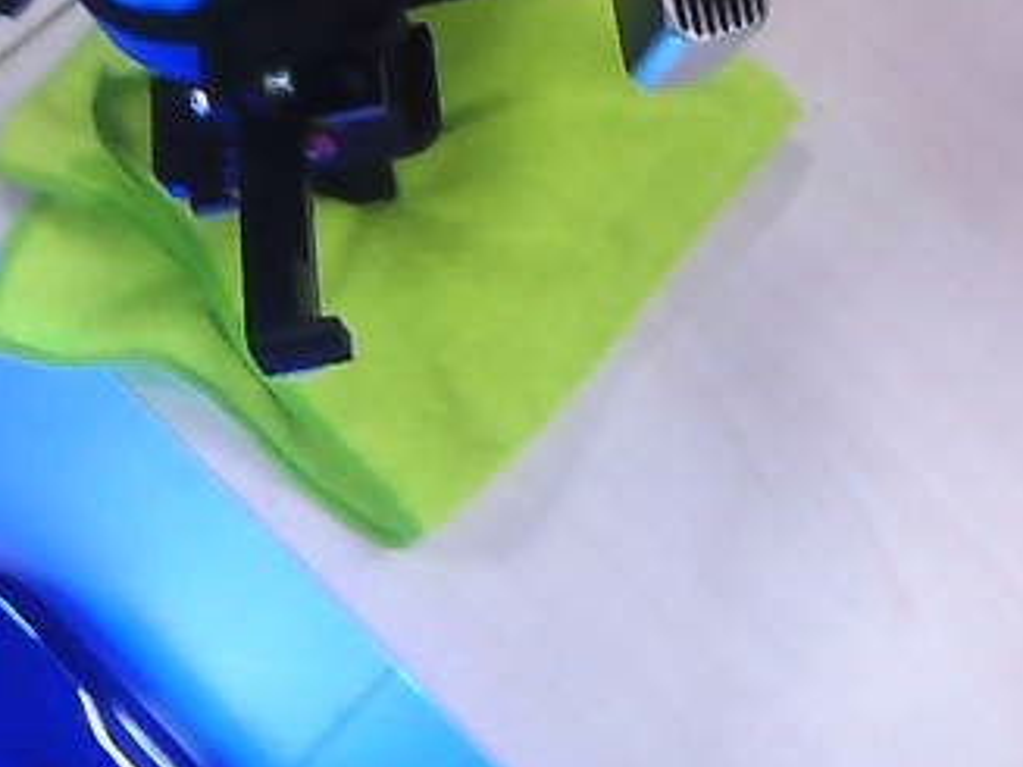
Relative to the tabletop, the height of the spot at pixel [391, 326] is 1.8 centimetres.
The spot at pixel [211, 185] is 9.4 centimetres above the tabletop.
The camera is 35.8 centimetres above the tabletop.
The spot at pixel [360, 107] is 10.7 centimetres above the tabletop.
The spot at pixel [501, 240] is 1.7 centimetres above the tabletop.
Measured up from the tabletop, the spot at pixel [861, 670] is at 0.0 centimetres.
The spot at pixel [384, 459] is 1.5 centimetres above the tabletop.
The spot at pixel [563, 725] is 0.0 centimetres above the tabletop.
